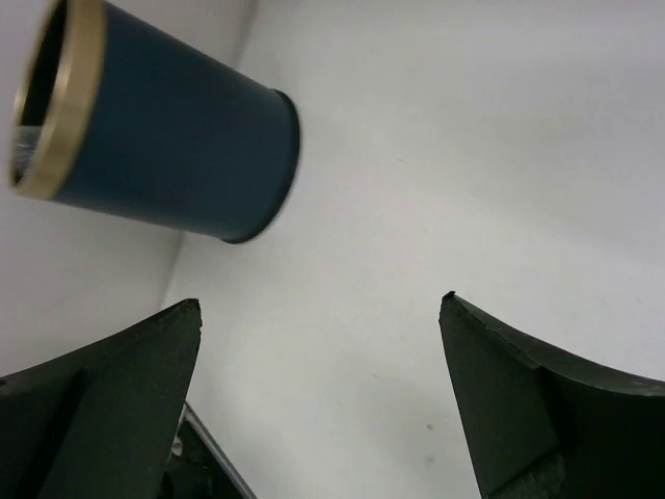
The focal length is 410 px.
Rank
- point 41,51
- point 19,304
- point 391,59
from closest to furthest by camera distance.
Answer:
point 391,59 → point 41,51 → point 19,304

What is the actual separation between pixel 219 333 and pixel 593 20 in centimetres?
54.7

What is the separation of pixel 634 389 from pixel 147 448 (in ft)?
0.357

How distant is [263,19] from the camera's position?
653 mm

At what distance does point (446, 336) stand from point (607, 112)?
0.843 ft

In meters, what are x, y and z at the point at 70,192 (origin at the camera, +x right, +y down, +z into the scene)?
(-0.263, -0.059, 0.404)

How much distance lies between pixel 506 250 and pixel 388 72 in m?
0.242

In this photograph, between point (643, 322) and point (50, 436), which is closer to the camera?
point (50, 436)

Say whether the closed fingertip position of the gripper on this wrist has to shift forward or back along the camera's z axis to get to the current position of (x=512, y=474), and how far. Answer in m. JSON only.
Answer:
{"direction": "back", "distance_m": 0.060}

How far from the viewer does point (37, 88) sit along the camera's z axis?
1.623 ft

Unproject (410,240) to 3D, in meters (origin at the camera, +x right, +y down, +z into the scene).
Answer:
(0.073, -0.011, 0.393)

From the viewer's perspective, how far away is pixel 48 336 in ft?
2.115

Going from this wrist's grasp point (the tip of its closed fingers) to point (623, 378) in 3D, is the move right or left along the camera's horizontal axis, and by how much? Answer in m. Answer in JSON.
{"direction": "right", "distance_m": 0.058}

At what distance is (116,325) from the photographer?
2.307 ft

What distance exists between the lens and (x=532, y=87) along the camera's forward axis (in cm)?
33.5

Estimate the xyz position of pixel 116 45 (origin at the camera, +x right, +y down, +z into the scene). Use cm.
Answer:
(-19.9, -19.0, 37.2)

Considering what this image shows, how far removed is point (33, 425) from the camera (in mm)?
67

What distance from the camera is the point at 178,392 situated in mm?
126

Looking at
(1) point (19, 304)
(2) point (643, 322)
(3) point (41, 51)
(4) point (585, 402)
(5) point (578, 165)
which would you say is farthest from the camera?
(1) point (19, 304)

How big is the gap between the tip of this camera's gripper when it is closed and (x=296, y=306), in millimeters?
346

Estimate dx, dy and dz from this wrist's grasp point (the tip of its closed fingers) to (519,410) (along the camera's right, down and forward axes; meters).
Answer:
(0.044, 0.014, -0.064)

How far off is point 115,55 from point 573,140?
39.6cm

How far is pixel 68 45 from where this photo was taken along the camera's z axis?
345mm

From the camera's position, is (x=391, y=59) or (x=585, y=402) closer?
(x=585, y=402)

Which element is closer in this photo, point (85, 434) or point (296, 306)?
point (85, 434)

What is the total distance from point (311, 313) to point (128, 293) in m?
0.402

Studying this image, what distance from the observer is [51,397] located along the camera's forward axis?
0.071 m
